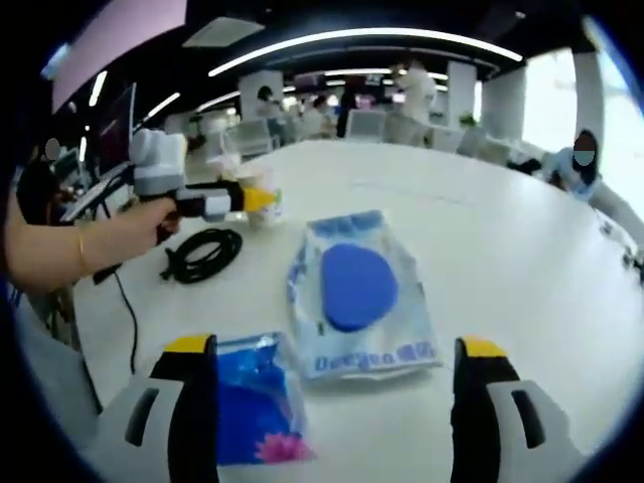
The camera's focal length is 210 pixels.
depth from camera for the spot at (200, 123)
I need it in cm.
around 373.7 cm
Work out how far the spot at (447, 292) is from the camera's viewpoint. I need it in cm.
around 20.0 cm
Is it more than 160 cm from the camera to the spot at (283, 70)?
yes
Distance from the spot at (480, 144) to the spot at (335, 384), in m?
around 2.369 m
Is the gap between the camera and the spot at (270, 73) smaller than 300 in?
yes
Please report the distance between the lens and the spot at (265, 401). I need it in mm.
around 106 mm
